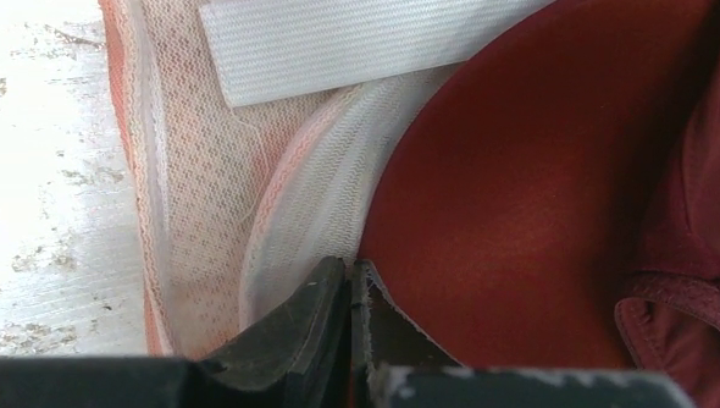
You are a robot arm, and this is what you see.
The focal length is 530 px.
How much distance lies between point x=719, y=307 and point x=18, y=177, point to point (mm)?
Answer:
177 mm.
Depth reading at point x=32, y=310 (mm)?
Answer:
132 mm.
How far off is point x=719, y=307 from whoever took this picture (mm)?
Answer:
135 mm.
